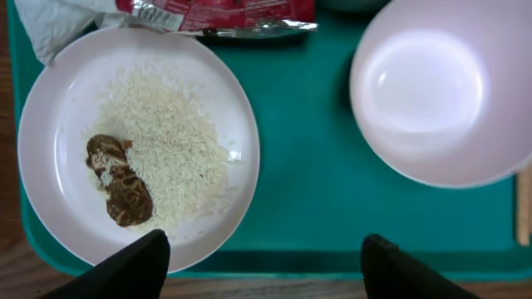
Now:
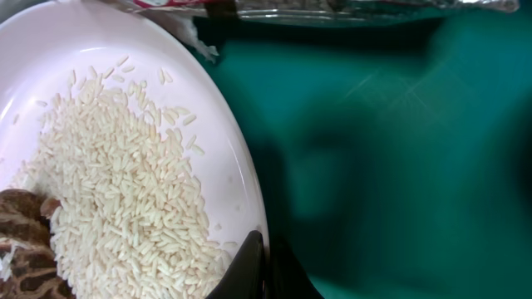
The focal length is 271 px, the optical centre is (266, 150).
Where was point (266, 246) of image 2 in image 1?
on the gripper
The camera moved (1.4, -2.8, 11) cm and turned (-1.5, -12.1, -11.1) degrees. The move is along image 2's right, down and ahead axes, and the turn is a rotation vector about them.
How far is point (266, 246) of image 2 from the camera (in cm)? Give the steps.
Same point in image 1: it moves with the camera, so can't triangulate
Depth ≈ 8.9 cm
